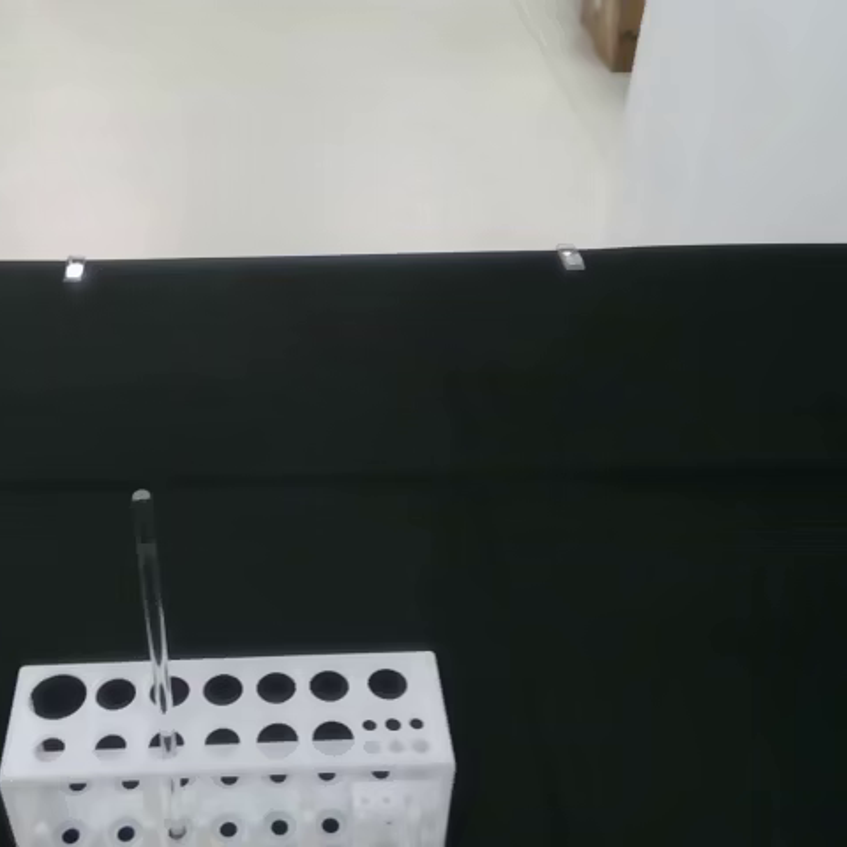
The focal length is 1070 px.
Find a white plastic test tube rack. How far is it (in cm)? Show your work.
Pixel: (306, 750)
Edge pixels: (6, 749), (450, 749)
Size in the image = 450 - 6 = 444 px
True size ~ 22.4 cm
Distance from the camera = focal length * true size / size in the image = 1070 * 22.4 / 444 = 54.0 cm
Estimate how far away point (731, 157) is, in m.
1.453
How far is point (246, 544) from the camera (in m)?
0.783
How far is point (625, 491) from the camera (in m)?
0.830
